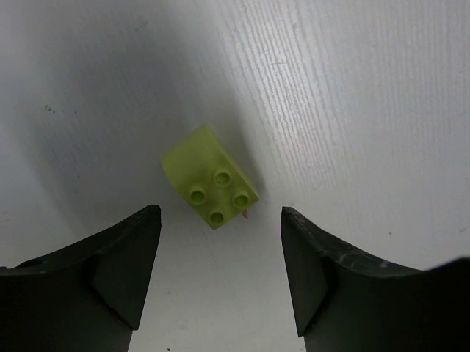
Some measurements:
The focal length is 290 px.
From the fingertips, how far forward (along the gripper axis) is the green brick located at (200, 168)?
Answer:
approx. 1.5 centimeters
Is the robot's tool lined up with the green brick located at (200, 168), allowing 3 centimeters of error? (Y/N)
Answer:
Y
